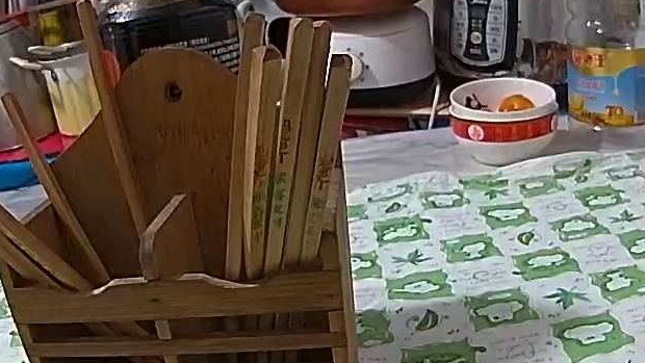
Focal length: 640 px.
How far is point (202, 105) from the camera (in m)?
0.27
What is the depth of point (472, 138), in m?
0.65
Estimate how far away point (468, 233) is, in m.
0.51
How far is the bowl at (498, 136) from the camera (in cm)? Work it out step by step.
Real span ≈ 11.1 cm
Edges: (449, 122), (555, 122)
Apparent span = 555 − 449 = 106 px
Depth = focal length × real span ÷ apparent span = 640 × 11.1 ÷ 106 = 67.0 cm
